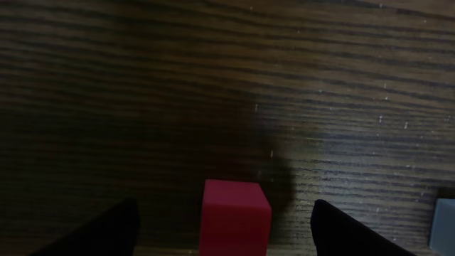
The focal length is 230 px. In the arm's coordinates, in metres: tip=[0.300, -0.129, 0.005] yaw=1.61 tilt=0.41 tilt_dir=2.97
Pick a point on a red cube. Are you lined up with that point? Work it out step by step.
Red cube: pixel (235, 227)
Spot straight below the gripper: (222, 213)
Offset right in the image: about 0.004 m
Offset up in the image: about 0.000 m
Image right, in the arm's axes = (cos(yaw), sin(yaw)) = (cos(1.61), sin(1.61)) = (-0.039, 0.999)
Image up, in the arm's axes = (-sin(yaw), cos(yaw)) = (-0.999, -0.039)
Move = offset right * image right + offset up * image up = 0.004 * (-0.039, 0.999) + 0.000 * (-0.999, -0.039) = (0.000, 0.004) m
Target = tip + move = (0.300, -0.129) + (0.000, 0.004) = (0.300, -0.125) m
Distance to move = sqrt(0.000^2 + 0.004^2) = 0.004 m
Lined up (within 0.02 m)? 0.004 < 0.02, so yes
